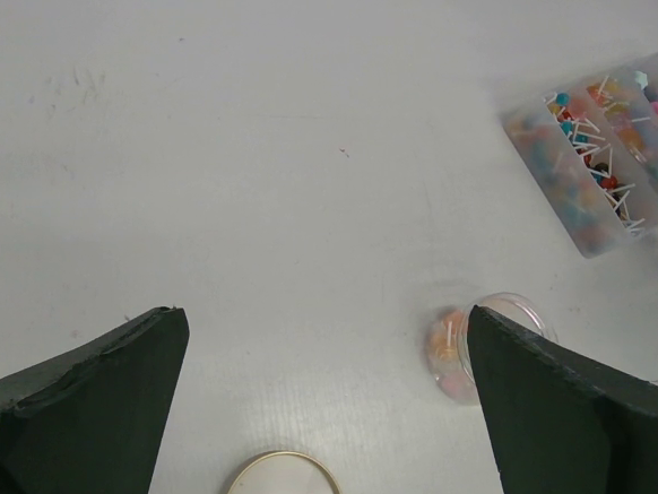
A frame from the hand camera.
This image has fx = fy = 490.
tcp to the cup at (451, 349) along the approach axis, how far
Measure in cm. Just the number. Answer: 12.4
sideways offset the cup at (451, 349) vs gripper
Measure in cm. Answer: 10.3 right
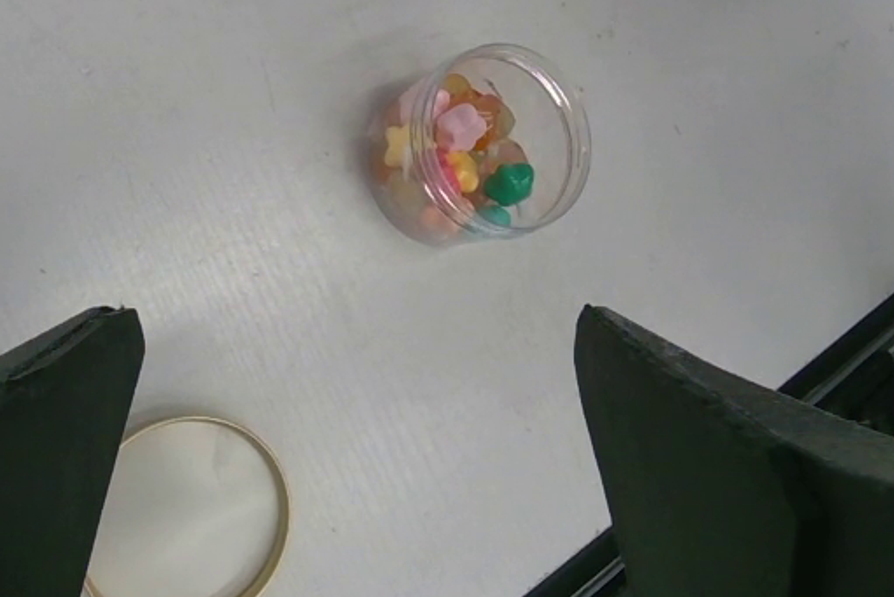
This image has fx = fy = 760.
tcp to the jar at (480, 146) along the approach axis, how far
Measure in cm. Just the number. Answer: 16.1
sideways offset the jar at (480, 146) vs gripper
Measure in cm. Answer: 5.3 right
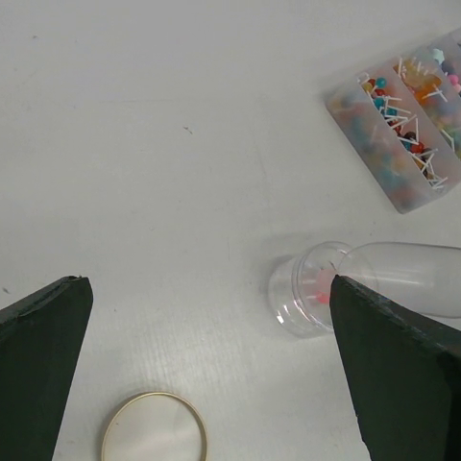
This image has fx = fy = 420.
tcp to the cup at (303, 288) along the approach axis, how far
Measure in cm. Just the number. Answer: 13.9
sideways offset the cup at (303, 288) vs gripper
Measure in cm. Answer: 9.0 right
